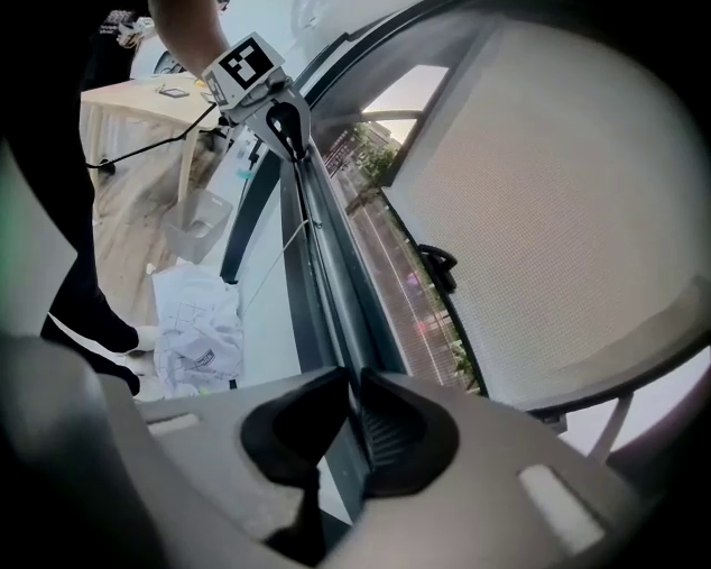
<question>How much distance separates the camera from the surface at 487,393? A rough figure will do. Tell me briefly.</question>
<answer>The depth is 0.29 m.</answer>
<question>Can you tell how far the rail at 322,266 is from the camera? A rough figure will do. Tell me briefly.</question>
<answer>About 0.14 m.</answer>
<question>How far from the surface at 496,302 is the surface at 208,275? A rough figure will do. Tell me briefly.</question>
<answer>My estimate is 1.11 m.</answer>
<question>The surface at 477,227 or the small black latch at 437,264, which one's closer? Tell me briefly.</question>
<answer>The nearer one is the surface at 477,227.</answer>
<question>Please tell me the depth of the surface at 218,358 as seen from the camera. A rough figure will do. Tell me briefly.</question>
<answer>Somewhere near 0.56 m.</answer>
<question>Calculate the distance from the small black latch at 437,264 to the rail at 322,266. A rough figure will do. Tell me briefly.</question>
<answer>About 0.38 m apart.</answer>
<question>Depth estimate for the surface at 478,354, please. A rough figure will do. Tell me briefly.</question>
<answer>0.33 m or so.</answer>
<question>Work out how far the surface at 469,355 is from the camera's viewpoint. A rough figure will do. Tell me briefly.</question>
<answer>0.35 m from the camera.</answer>
